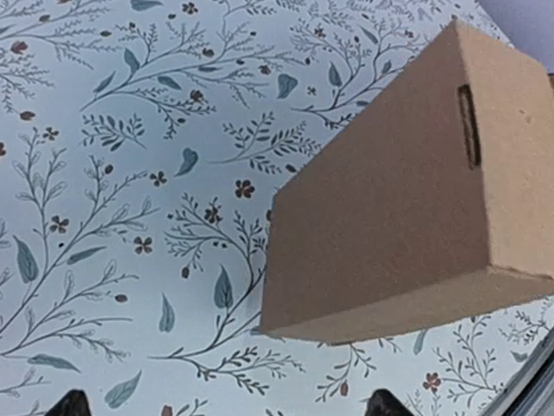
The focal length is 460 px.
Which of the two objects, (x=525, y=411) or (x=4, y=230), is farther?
(x=525, y=411)

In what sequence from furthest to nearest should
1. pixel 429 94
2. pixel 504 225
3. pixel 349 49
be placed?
pixel 349 49
pixel 429 94
pixel 504 225

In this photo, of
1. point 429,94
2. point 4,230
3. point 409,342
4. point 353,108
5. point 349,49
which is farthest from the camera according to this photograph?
point 349,49

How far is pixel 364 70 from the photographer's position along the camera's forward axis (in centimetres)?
47.2

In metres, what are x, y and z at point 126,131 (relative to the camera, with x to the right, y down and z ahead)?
(-0.119, -0.061, 0.346)

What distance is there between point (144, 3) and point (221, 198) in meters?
0.216

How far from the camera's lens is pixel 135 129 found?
0.350 meters

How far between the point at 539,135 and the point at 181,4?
37.7 centimetres

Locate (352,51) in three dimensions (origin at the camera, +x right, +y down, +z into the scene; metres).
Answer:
(0.085, -0.169, 0.479)

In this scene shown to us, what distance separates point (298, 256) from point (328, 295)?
0.056 metres

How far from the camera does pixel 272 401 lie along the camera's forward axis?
0.308 metres

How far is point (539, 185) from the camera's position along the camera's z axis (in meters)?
0.134

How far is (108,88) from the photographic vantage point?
0.355 metres

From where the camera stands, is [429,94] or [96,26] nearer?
[429,94]

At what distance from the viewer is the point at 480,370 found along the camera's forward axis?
38.1 centimetres

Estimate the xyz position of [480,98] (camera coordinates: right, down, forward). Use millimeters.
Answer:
(67, -34, 138)

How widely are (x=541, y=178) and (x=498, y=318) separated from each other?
0.328 meters

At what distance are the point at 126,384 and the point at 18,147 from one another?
0.193m

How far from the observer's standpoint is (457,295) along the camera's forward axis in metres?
0.151

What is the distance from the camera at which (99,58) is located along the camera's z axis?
0.362 metres

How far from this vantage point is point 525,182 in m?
0.132

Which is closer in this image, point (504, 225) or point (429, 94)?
point (504, 225)

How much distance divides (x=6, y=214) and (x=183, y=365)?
0.165 m
